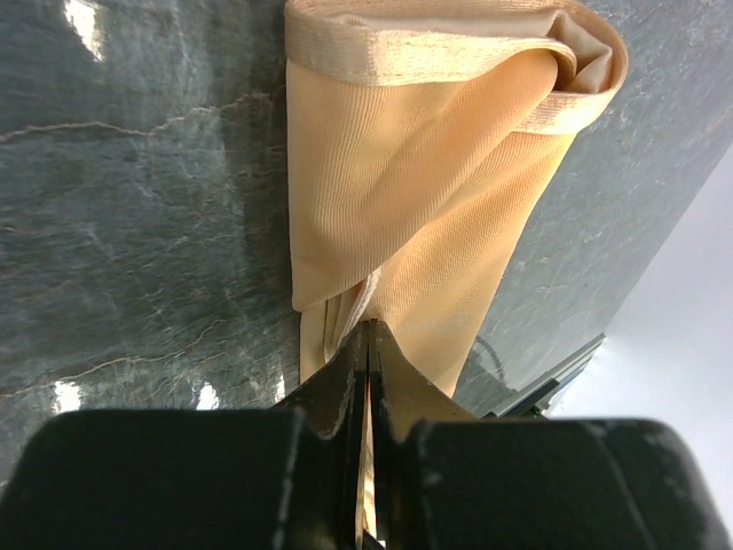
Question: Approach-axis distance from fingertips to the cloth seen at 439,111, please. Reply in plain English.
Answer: That'd be 1.9 cm.

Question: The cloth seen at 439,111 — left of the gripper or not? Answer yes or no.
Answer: no

